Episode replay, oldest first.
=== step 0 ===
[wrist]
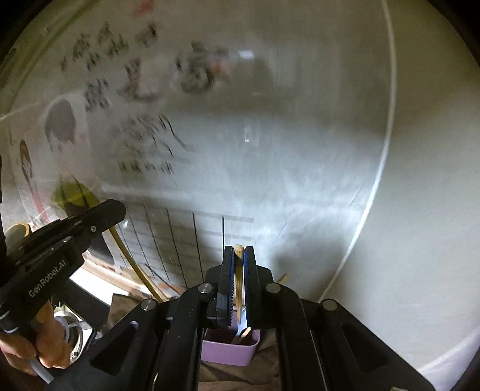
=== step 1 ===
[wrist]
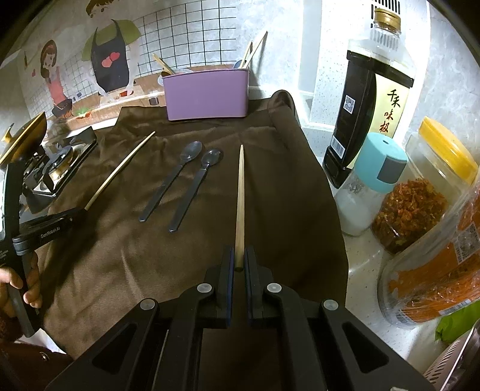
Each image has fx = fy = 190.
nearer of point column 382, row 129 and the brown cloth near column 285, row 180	point column 382, row 129
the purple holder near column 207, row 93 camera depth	32.6 centimeters
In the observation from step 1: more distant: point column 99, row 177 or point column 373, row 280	point column 99, row 177
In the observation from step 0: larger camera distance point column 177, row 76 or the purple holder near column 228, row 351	the purple holder near column 228, row 351
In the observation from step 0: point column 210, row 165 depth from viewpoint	20.2 centimeters
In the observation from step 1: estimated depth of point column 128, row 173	27.4 centimeters
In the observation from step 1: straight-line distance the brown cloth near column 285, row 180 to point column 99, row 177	33.0 centimeters
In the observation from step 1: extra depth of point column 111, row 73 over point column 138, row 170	8.6 centimeters
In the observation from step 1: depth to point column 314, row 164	20.6 centimeters
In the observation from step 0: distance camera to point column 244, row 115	16.8 centimeters
